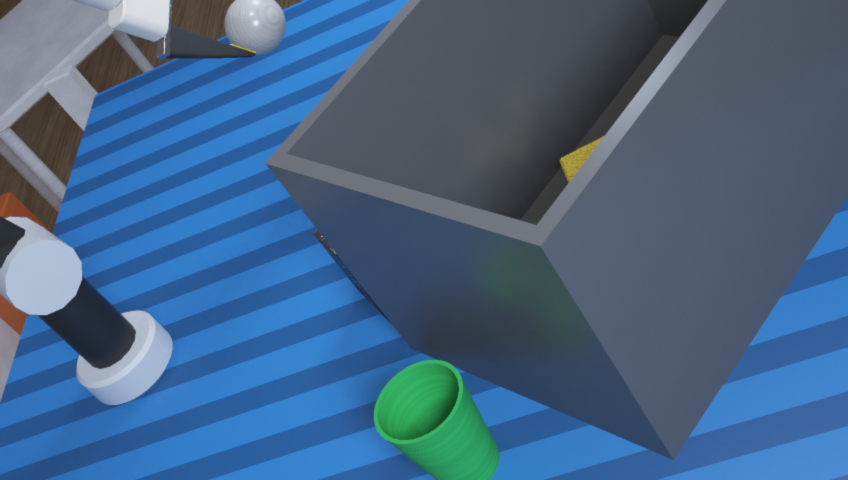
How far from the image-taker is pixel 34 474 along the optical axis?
1.11 metres

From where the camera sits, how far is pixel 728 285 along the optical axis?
80.4cm

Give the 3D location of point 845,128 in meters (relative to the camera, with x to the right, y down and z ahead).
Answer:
(0.294, -0.078, 0.861)

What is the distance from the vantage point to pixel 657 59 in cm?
108.1

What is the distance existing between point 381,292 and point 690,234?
256 millimetres

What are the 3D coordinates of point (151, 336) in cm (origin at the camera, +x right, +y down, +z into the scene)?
(-24.6, 8.7, 111.1)

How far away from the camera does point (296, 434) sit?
38.87 inches

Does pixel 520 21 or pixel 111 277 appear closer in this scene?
pixel 520 21

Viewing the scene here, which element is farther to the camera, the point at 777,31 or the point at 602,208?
the point at 777,31

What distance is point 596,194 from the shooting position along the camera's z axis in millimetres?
691

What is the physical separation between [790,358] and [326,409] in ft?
1.21

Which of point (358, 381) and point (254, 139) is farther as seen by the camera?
point (254, 139)

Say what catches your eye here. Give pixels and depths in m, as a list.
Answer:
- cup (425,410): 0.877 m

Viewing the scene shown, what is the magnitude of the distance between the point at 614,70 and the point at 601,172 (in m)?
0.40

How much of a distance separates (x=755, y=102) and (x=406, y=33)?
0.26m

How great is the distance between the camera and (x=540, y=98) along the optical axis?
1.01 m

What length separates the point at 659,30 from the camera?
1096mm

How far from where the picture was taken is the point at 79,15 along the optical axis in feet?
8.45
